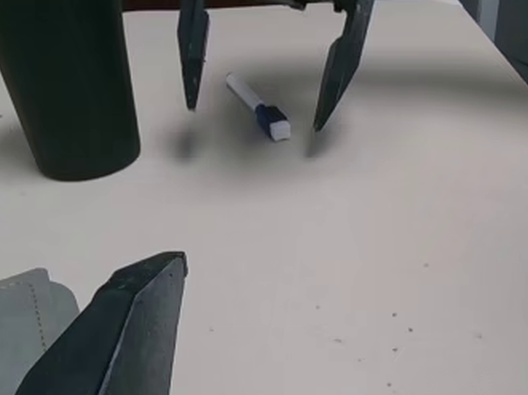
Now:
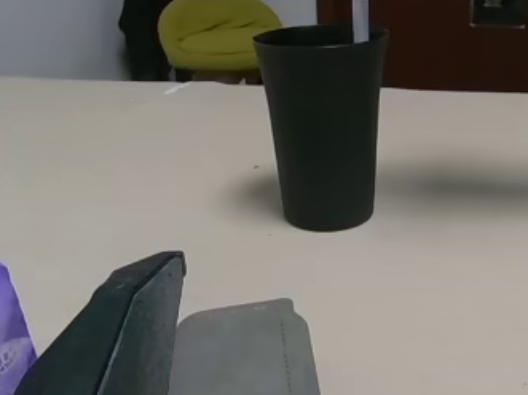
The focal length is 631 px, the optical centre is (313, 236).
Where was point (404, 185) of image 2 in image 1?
[173, 116]
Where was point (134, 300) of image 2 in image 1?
on the gripper
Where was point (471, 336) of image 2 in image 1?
[258, 270]
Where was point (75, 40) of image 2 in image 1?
out of view
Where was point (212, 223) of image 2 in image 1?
out of view
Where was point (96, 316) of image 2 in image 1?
on the gripper
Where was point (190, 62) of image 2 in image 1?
out of view
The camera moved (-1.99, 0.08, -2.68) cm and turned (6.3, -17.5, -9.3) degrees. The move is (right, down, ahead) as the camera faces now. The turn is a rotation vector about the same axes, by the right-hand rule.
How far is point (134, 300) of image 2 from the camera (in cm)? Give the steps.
Same point in image 1: it moves with the camera, so can't triangulate
Depth ≈ 10.0 cm
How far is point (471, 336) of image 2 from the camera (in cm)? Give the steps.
Same point in image 1: (258, 270)
Lens distortion: small
With the camera's turn undone = (258, 270) rotated by (-6.3, 17.5, 9.3) degrees = (442, 348)
Disparity in x = 442 - 471 = -29 px
Pixels from centre = 442 - 313 = 129 px
Depth = (focal length · move right - pixels from centre · move ahead) / disparity = (631 · (-1.99) - 129 · (-2.68)) / (-29) = (-1255.69 - (-345.72)) / (-29) = -909.97 / (-29) = 31.4 cm
